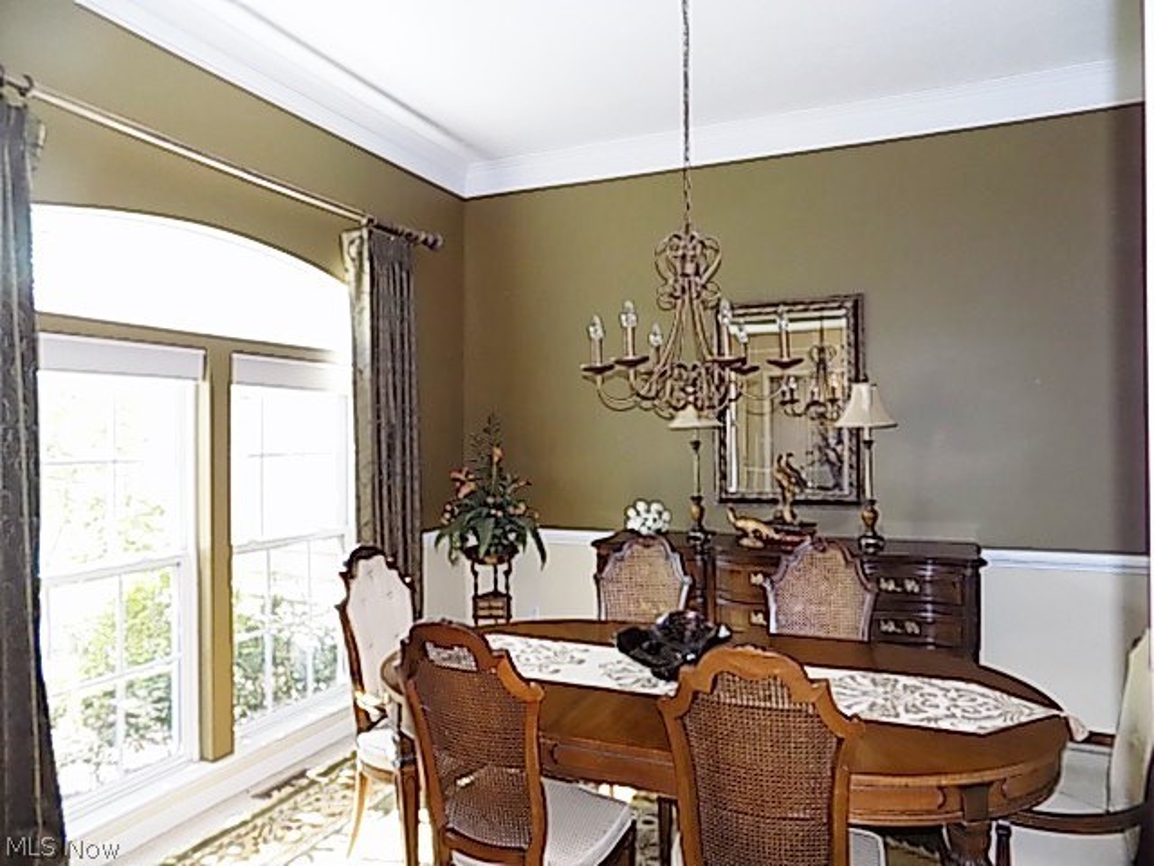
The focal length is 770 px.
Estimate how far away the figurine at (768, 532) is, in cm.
369.4
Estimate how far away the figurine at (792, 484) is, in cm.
369.4
